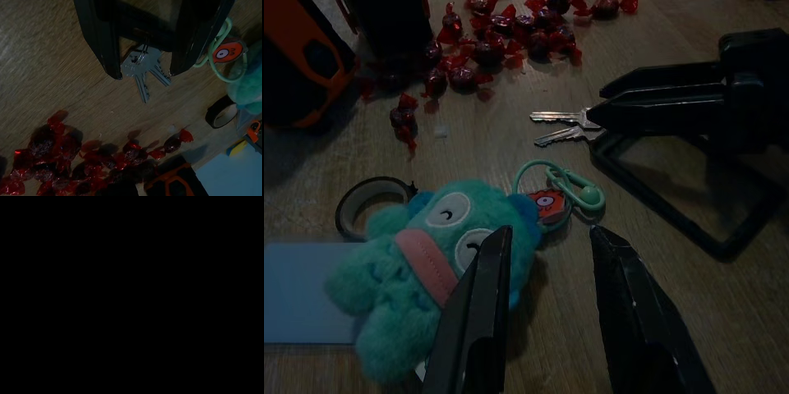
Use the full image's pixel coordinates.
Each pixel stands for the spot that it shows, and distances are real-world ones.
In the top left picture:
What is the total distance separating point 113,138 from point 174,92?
0.244 feet

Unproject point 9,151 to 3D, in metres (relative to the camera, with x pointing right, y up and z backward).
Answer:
(-0.093, -0.041, -0.131)

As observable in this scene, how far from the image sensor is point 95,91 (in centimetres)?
13.0

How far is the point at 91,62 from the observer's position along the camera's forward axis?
11.3 centimetres

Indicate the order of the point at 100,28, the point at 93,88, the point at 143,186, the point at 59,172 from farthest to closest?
the point at 143,186
the point at 59,172
the point at 93,88
the point at 100,28

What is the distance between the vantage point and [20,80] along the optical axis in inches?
4.00

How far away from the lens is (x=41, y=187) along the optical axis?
0.541 feet

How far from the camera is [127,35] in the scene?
106 mm

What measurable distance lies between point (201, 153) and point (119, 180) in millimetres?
165

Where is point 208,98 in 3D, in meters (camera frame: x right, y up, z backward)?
(0.089, -0.001, -0.200)

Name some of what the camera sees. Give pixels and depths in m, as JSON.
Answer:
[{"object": "keys", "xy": [140, 69], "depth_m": 0.128}]

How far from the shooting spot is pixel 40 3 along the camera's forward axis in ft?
0.27

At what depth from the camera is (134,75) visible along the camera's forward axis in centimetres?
13.0

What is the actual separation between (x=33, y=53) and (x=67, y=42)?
19 mm

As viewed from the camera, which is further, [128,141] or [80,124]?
[128,141]

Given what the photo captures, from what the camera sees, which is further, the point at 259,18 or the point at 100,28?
the point at 259,18

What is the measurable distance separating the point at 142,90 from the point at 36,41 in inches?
3.36

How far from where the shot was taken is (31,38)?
0.09 meters
